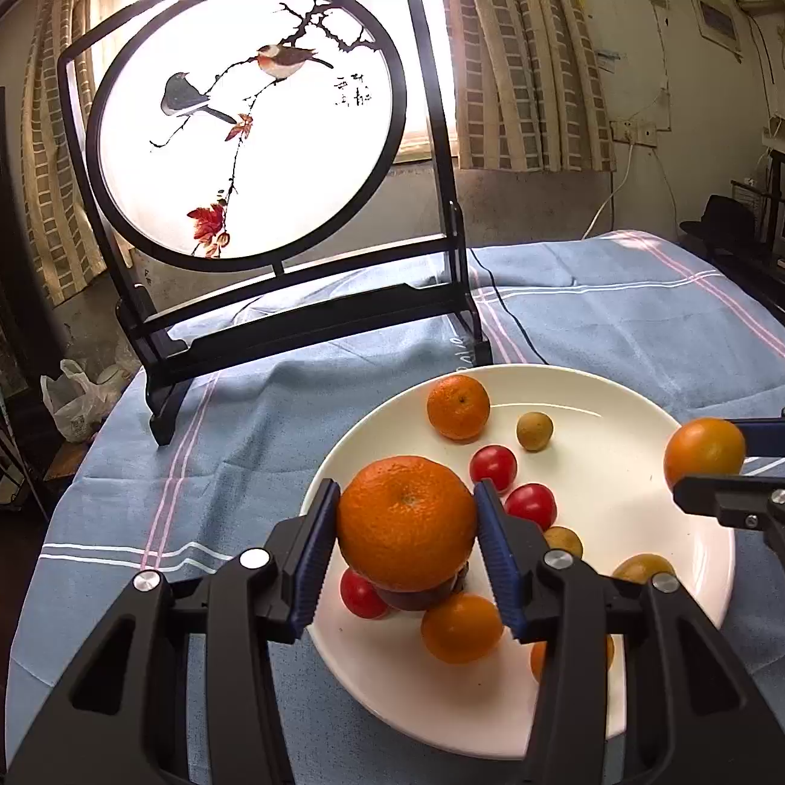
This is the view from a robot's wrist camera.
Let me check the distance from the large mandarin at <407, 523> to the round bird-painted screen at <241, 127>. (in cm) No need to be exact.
33
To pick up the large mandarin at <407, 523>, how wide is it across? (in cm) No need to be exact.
4
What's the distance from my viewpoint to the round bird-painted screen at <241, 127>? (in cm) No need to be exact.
23
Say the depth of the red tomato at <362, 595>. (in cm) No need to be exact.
16
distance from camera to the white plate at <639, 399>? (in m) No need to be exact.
0.23
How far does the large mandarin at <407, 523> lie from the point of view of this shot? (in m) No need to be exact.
0.10
